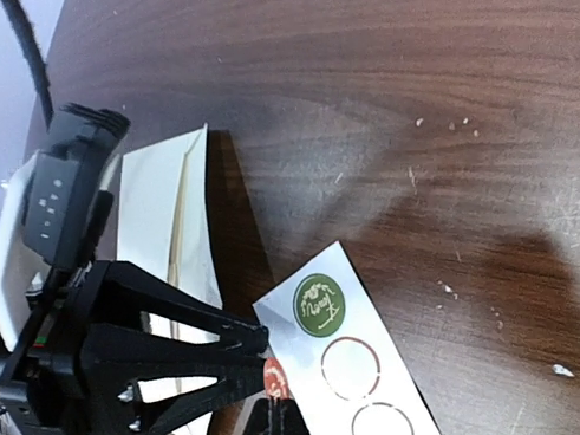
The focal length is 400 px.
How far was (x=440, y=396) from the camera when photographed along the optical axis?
0.157 meters

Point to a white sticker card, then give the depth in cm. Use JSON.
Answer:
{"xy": [352, 376], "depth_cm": 18.4}

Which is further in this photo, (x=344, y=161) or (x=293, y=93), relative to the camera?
(x=293, y=93)

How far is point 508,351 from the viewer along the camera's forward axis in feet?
0.464

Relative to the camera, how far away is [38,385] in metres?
0.115

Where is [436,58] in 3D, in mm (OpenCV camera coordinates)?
(70, -74, 170)

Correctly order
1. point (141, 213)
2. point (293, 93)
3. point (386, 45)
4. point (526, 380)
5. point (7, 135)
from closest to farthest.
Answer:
point (526, 380)
point (386, 45)
point (293, 93)
point (141, 213)
point (7, 135)

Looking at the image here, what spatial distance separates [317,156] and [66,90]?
0.428m

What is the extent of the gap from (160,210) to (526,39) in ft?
0.854

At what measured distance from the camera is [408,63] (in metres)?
0.179

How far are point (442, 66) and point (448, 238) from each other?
3.08 inches

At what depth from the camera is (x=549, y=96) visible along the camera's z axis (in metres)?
0.137

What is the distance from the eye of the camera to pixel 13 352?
120mm

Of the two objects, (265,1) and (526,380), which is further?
(265,1)

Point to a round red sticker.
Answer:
(274, 376)

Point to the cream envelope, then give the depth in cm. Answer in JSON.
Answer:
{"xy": [163, 219], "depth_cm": 28.7}

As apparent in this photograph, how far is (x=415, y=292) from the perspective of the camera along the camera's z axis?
169mm

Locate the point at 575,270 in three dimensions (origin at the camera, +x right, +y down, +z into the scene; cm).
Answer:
(11.1, 2.1, 12.8)

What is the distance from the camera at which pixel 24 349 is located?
122 millimetres

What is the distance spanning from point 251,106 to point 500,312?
0.181m
